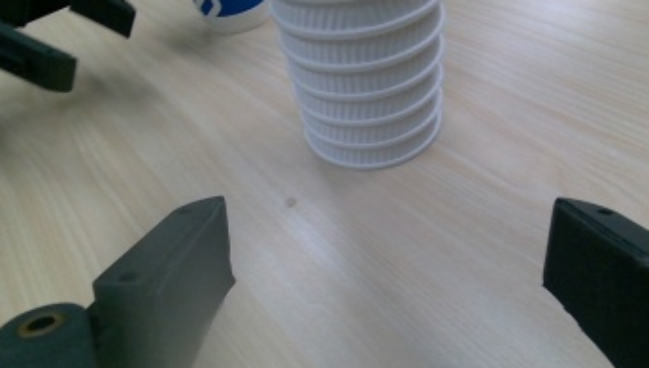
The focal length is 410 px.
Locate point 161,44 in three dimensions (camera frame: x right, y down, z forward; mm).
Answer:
(-137, -118, 358)

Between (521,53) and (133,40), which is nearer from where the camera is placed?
(521,53)

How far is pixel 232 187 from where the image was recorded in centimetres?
22.5

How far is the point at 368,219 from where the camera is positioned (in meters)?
0.19

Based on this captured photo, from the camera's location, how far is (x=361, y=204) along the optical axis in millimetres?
201

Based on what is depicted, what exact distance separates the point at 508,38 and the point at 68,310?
29.0 cm

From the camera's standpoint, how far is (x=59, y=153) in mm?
277

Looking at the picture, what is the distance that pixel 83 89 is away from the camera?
0.33 meters

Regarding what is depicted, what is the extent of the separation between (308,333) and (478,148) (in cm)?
12.7

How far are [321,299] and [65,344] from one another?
12.1cm

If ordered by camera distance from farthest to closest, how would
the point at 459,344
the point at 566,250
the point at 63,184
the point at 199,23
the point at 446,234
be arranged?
the point at 199,23 → the point at 63,184 → the point at 446,234 → the point at 459,344 → the point at 566,250

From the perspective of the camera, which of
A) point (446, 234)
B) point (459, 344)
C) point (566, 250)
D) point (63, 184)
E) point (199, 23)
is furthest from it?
point (199, 23)

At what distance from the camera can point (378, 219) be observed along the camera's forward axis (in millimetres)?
192

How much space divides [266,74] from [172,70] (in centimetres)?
8.1

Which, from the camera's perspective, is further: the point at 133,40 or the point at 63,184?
the point at 133,40

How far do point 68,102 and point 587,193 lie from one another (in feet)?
1.14

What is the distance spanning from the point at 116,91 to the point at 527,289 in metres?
0.31

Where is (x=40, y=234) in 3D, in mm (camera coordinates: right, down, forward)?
(-152, 28, 229)

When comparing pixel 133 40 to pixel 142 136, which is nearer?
pixel 142 136

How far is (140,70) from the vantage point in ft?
1.09

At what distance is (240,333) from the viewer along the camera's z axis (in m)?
0.17

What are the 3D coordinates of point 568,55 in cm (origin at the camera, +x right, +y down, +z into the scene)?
(15.4, -8.1, 24.8)

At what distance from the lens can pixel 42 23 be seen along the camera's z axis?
1.432ft
